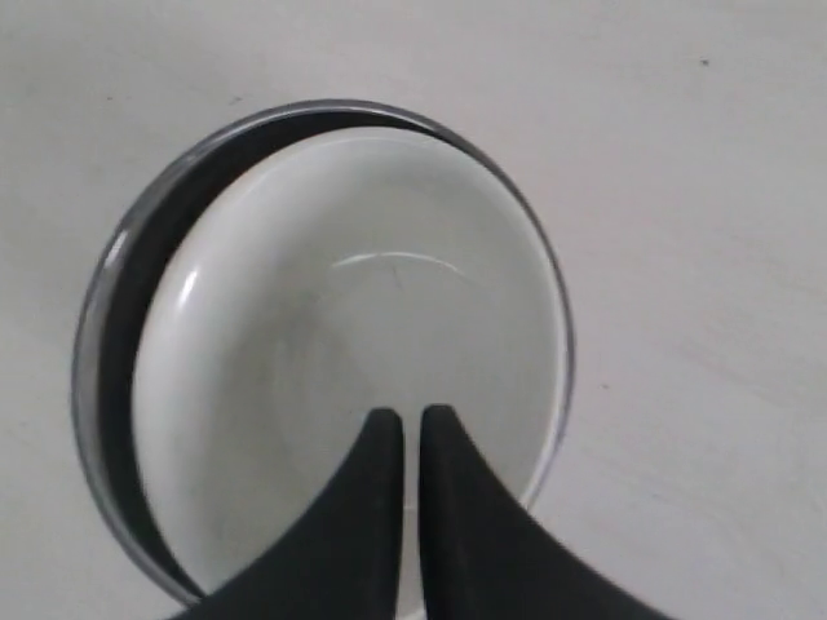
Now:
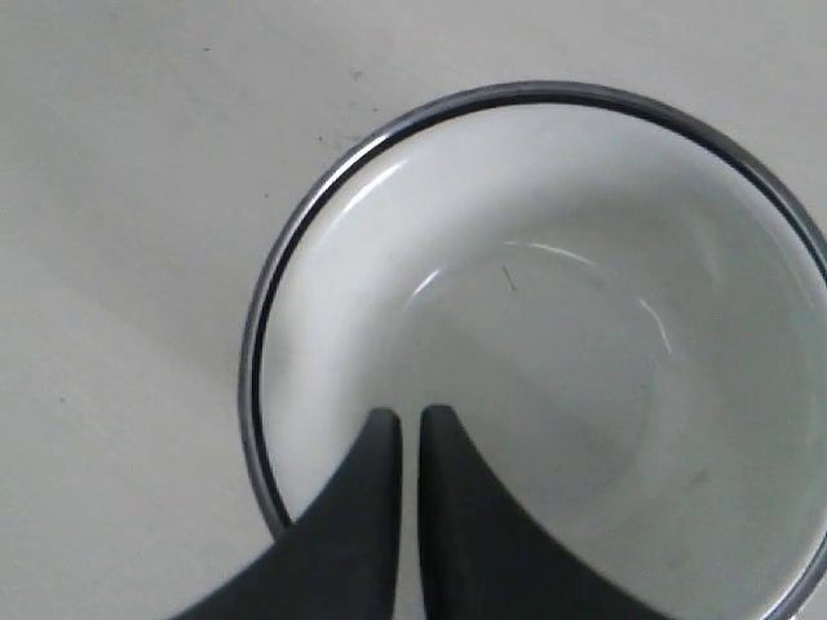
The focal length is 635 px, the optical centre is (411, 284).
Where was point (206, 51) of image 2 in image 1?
[110, 100]
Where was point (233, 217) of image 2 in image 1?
hidden
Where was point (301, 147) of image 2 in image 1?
hidden
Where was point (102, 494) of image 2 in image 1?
[63, 499]
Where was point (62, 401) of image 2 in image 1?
[26, 425]
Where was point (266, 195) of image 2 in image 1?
hidden
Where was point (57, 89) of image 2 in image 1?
out of view
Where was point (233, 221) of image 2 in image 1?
hidden
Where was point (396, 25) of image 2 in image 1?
[267, 46]
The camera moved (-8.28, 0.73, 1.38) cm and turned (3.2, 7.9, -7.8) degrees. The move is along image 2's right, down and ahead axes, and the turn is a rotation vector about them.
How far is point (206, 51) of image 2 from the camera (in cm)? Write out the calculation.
Match in image 1: (110, 100)
Lens distortion: small
With the camera's turn undone = (110, 100) rotated by (-3.2, -7.9, 7.8) degrees = (29, 78)
Shift in x = 29 - 206 = -177 px
Pixels from centre = 29 - 411 = -382 px
Depth = (focal length · move right - pixels from centre · move ahead) / shift = (635 · (-8.28) - (-382) · 1.38) / (-177) = (-5257.8 - (-527.16)) / (-177) = -4730.64 / (-177) = 26.7 cm
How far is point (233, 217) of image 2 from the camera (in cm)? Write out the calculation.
Match in image 1: hidden, so can't triangulate
Depth by eye ≈ 24.8 cm
